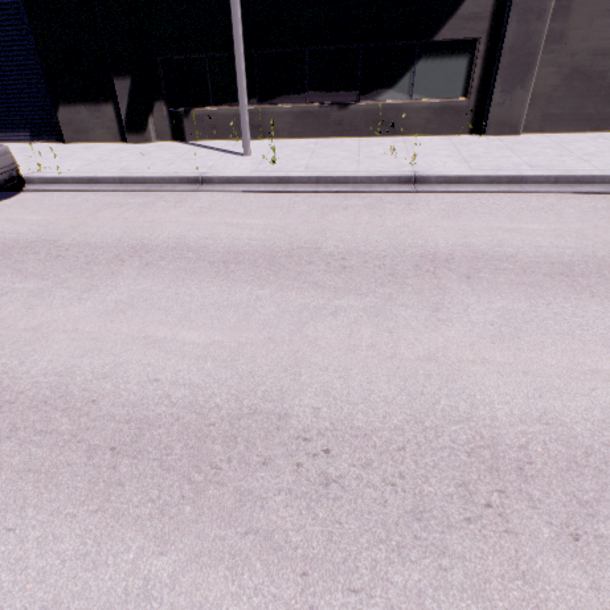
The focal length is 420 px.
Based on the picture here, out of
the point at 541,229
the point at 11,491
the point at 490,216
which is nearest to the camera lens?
the point at 11,491

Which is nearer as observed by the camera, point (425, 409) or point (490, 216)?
point (425, 409)

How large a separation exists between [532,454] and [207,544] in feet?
9.13

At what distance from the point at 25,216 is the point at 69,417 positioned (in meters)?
6.91

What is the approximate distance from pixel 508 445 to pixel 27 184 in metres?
12.3

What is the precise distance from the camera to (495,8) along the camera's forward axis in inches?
438

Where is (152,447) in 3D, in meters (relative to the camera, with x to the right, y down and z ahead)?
(-1.41, 1.31, 3.77)

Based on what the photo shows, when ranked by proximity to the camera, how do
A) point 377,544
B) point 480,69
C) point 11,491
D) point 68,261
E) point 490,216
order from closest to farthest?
point 377,544
point 11,491
point 68,261
point 490,216
point 480,69

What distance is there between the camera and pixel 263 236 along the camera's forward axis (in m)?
7.71

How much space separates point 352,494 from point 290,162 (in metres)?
9.18

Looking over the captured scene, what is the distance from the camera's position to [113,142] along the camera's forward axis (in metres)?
13.8

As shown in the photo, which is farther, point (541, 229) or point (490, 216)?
point (490, 216)

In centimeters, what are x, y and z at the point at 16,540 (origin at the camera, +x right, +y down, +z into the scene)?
(-221, 180, 304)

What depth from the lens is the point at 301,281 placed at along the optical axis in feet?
20.7

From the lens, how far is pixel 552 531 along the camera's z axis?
3.25m

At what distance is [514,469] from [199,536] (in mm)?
2593

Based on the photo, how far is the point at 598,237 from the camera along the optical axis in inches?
292

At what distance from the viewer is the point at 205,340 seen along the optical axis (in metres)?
5.11

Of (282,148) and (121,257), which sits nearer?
(121,257)

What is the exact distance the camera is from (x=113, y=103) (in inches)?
518

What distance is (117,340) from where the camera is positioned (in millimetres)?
5107

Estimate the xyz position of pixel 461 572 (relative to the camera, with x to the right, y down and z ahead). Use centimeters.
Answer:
(103, 180, 299)

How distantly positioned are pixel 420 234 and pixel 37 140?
46.6ft
